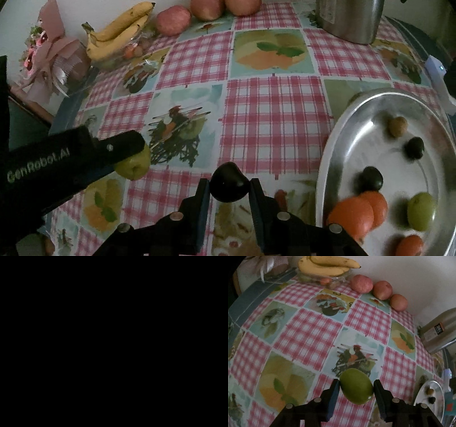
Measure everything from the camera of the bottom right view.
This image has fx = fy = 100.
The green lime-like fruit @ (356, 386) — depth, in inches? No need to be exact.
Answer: 4 inches.
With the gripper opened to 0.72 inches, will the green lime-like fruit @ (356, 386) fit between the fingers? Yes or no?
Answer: No.
